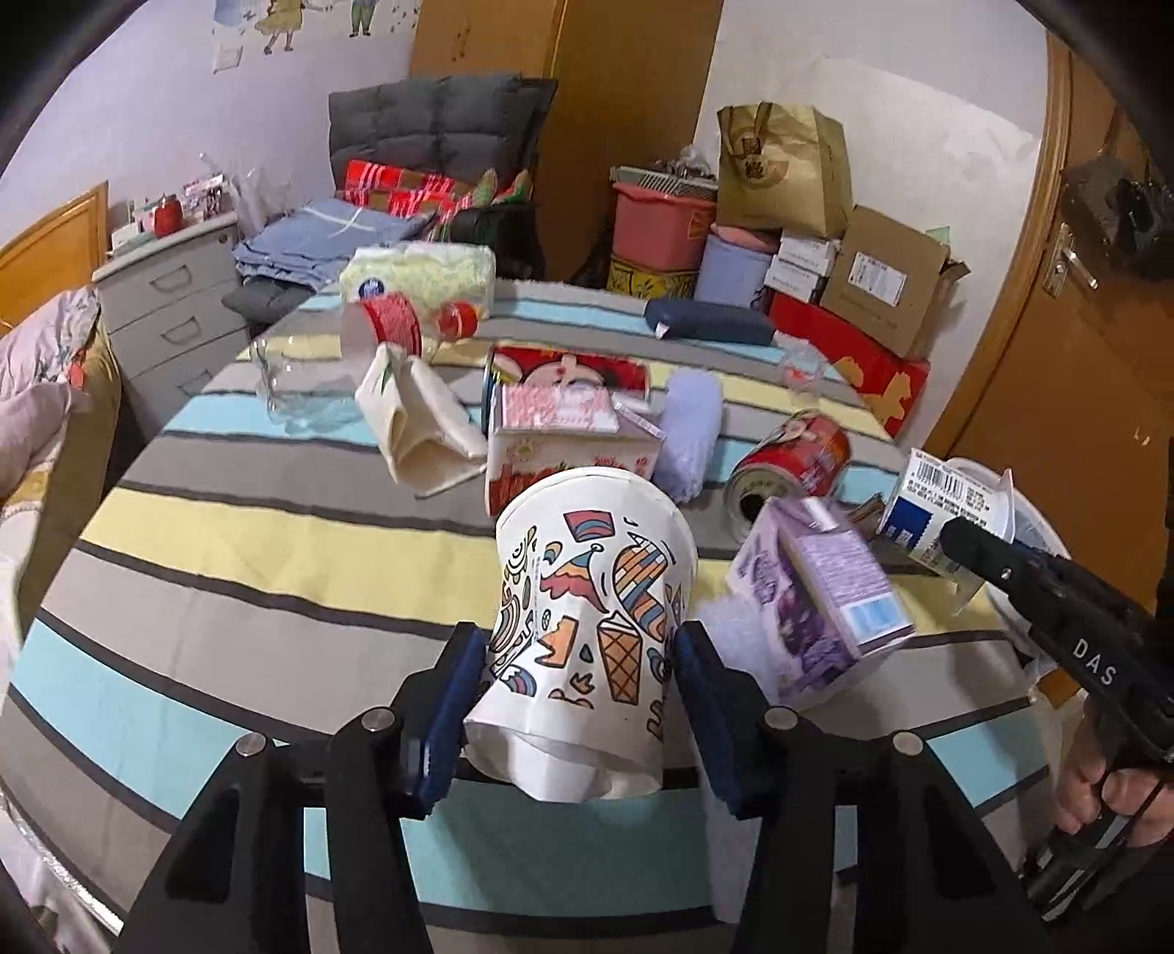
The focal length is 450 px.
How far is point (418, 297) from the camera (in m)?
0.327
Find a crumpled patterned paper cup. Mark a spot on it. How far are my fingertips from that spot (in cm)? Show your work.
Where the fingertips would meet: at (581, 631), depth ≈ 13.1 cm
Crumpled patterned paper cup: at (587, 624), depth ≈ 9.4 cm
Forward = object depth - fingertip depth = 9.4 - 13.1 = -3.7 cm
Right of the fingertips ≈ 0.1 cm
Down from the fingertips ≈ -1.1 cm
Distance = sqrt(forward^2 + right^2 + down^2) = sqrt((-3.7)^2 + 0.1^2 + (-1.1)^2) = 3.9 cm
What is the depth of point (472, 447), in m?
0.216
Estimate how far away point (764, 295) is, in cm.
90.7
